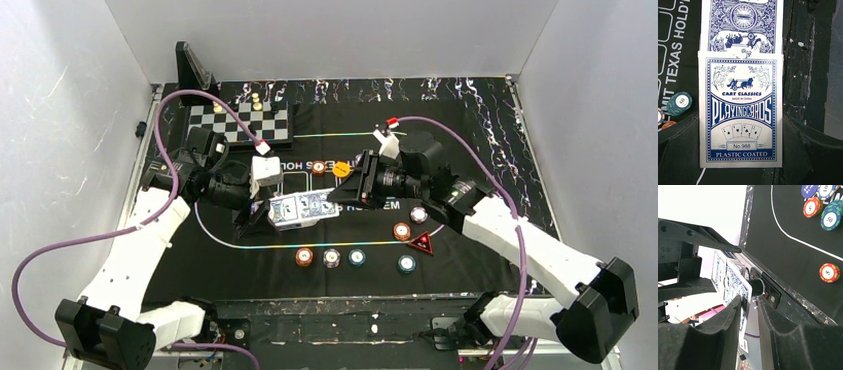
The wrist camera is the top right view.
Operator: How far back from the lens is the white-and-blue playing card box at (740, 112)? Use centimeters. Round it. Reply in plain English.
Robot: The depth of the white-and-blue playing card box at (740, 112) is 11 centimeters.
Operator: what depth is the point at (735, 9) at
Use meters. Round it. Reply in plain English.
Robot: The point at (735, 9) sits 0.12 meters from the camera.
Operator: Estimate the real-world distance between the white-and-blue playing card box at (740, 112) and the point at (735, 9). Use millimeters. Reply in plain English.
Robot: The distance from the white-and-blue playing card box at (740, 112) to the point at (735, 9) is 80 millimeters.
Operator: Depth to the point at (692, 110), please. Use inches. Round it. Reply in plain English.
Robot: The camera sees the point at (692, 110) at a depth of 13 inches.
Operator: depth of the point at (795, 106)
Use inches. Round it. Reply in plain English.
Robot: The depth of the point at (795, 106) is 15 inches.
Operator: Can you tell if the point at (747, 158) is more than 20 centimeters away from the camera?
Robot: Nope.
